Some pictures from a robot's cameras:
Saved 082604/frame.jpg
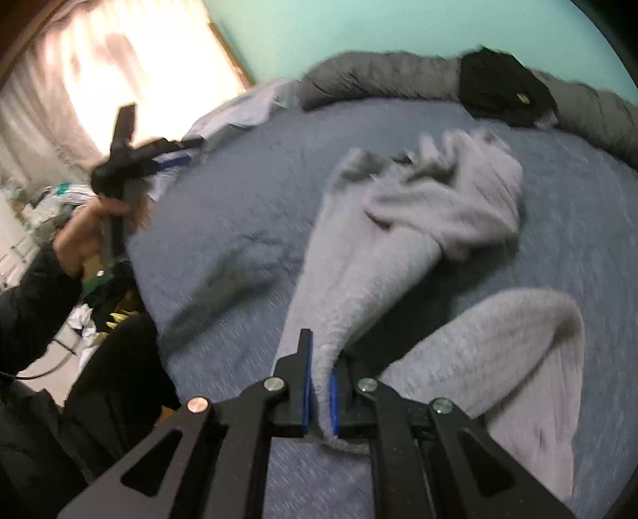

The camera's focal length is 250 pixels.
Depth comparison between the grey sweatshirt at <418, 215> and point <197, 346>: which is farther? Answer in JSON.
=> {"answer": "point <197, 346>"}
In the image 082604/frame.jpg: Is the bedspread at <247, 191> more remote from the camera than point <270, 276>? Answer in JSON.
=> {"answer": true}
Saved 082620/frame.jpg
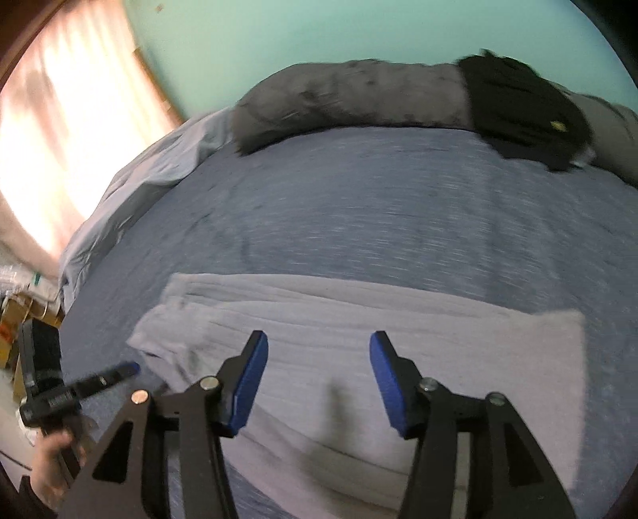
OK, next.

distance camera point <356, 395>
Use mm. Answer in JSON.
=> {"answer_mm": 189}
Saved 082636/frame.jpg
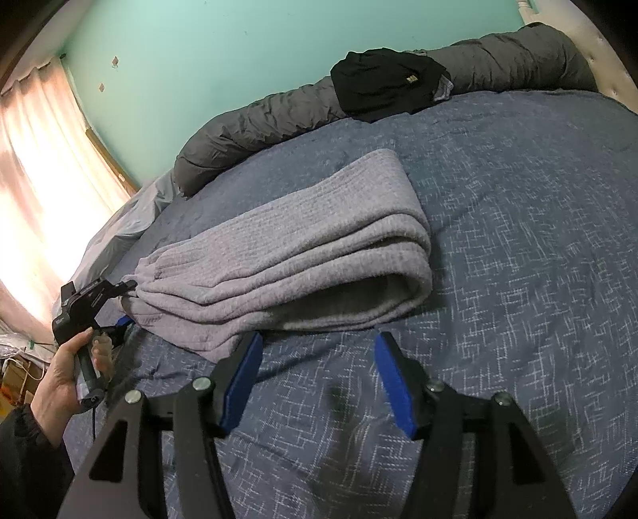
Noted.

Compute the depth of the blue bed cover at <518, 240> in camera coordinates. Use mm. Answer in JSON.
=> {"answer_mm": 159}
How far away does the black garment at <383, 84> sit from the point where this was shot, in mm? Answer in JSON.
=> {"answer_mm": 566}
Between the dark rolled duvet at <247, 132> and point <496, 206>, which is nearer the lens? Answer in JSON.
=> {"answer": "point <496, 206>"}
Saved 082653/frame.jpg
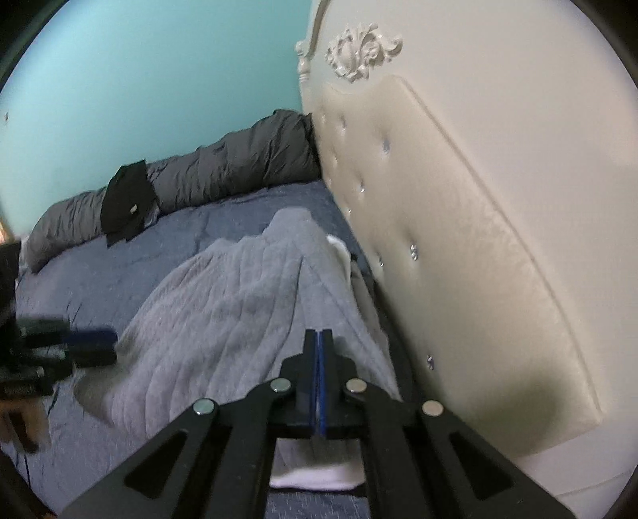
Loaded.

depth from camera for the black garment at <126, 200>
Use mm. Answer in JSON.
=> {"answer_mm": 749}
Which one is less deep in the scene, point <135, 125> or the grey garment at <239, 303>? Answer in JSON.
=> {"answer": "grey garment at <239, 303>"}
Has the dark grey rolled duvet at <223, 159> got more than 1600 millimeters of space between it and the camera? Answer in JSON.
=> {"answer": false}
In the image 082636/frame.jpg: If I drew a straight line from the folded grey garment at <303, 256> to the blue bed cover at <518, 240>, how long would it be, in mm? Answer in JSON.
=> {"answer_mm": 186}
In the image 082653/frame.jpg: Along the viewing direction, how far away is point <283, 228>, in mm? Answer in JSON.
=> {"answer_mm": 258}
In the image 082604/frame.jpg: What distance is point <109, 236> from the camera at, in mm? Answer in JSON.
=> {"answer_mm": 230}
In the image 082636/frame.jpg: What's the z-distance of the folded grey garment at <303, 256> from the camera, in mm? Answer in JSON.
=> {"answer_mm": 183}
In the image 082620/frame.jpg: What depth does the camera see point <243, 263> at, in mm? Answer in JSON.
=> {"answer_mm": 373}
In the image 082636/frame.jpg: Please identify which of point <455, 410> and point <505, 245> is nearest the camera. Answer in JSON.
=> {"answer": "point <455, 410>"}
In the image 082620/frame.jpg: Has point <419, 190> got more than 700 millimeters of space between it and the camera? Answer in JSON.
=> {"answer": false}
